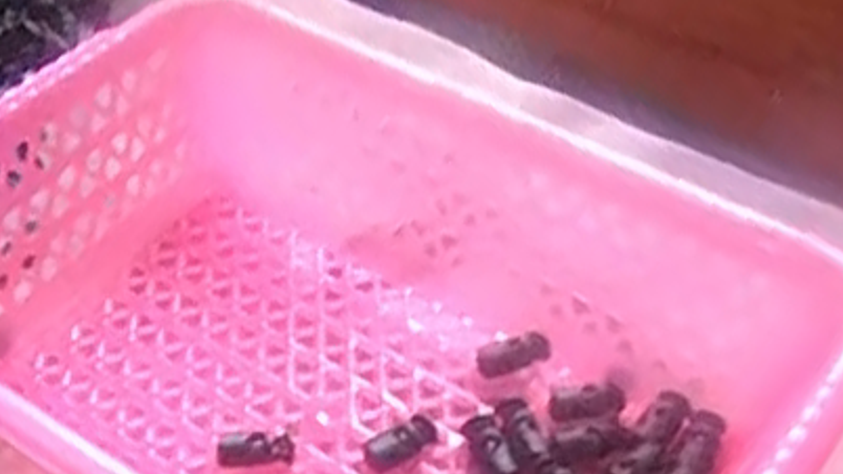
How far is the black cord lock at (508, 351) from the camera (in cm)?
46.4
